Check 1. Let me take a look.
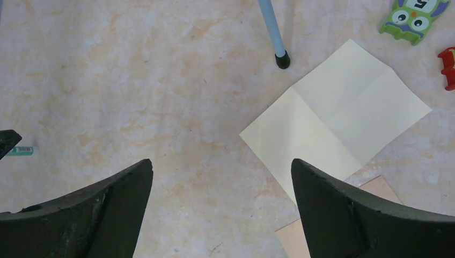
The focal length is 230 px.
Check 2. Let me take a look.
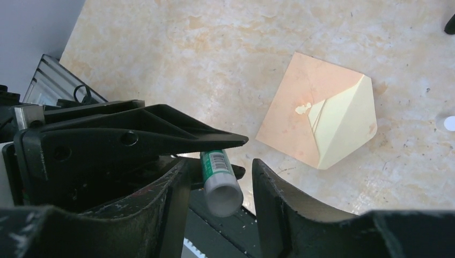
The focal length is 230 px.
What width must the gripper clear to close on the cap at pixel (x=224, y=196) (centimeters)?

about 1.8 centimetres

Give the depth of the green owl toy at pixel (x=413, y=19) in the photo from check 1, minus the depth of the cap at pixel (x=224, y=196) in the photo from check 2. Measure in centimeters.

16.6 centimetres

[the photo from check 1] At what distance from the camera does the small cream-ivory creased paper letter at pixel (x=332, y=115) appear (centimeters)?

about 32.0 centimetres

